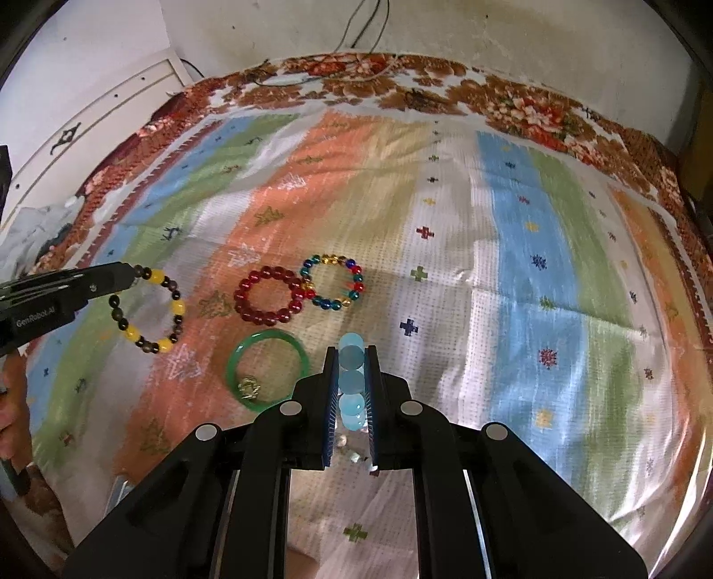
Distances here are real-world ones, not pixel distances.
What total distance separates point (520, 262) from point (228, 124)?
0.689 m

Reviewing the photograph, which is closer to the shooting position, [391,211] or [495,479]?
[495,479]

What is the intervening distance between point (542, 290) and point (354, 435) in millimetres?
238

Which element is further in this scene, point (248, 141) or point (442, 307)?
point (248, 141)

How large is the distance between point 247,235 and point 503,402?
323 mm

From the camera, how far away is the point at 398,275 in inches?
10.36

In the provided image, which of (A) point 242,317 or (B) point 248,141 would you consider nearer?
(A) point 242,317

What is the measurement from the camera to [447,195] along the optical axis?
1.082 feet

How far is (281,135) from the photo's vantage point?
0.449m

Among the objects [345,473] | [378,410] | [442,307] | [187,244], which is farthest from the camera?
[187,244]

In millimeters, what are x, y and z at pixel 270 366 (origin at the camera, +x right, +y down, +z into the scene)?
(-73, 64, 221)

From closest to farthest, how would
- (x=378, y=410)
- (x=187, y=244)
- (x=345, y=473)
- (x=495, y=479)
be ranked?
(x=495, y=479), (x=378, y=410), (x=345, y=473), (x=187, y=244)

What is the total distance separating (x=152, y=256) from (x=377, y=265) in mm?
304

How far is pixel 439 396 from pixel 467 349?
49mm

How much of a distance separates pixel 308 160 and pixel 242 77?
71.5 cm

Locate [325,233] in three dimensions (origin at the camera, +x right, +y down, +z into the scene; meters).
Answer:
(-0.034, -0.066, 0.302)

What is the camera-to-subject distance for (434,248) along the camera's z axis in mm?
279

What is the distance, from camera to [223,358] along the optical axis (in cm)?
22.6

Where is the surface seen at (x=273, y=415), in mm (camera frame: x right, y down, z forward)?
(-23, 35, 70)

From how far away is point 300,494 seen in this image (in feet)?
0.527

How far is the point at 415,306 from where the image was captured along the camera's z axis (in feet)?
0.803

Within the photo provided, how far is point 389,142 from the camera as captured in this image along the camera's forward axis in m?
0.416

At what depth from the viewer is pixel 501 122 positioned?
482 millimetres
